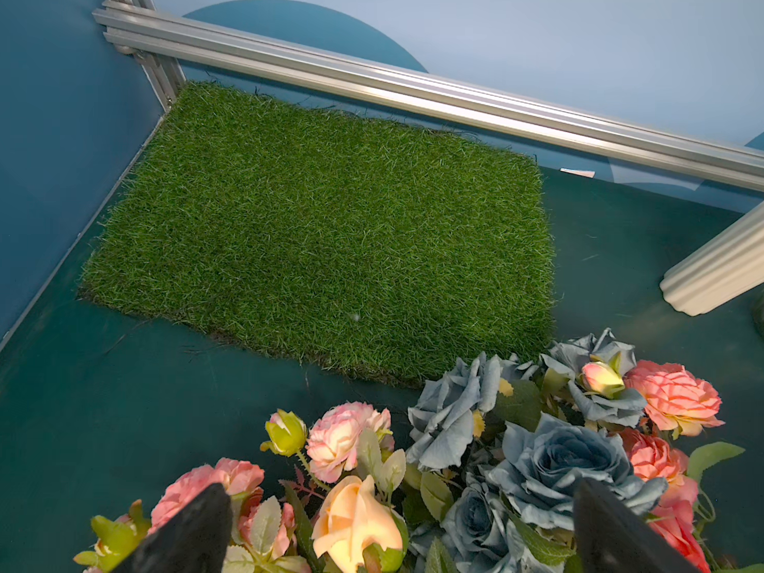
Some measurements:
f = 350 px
1. How much further along its pointing direction must the tool tip go to reach the level of the white ribbed vase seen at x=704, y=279?
0.262 m
2. Does the white ribbed vase appear on the right-hand side relative to the gripper? Reply YES or NO.
YES
